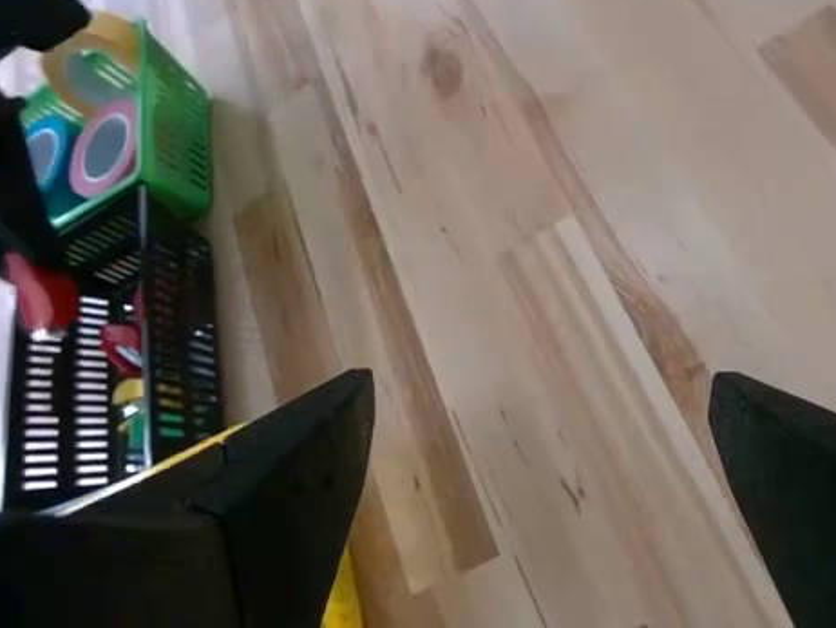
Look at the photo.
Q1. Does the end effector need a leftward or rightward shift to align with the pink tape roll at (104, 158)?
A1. left

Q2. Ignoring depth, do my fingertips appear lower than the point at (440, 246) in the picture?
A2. yes

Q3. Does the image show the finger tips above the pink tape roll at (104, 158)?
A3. no

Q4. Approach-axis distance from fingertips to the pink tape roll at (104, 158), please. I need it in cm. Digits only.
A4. 23.7

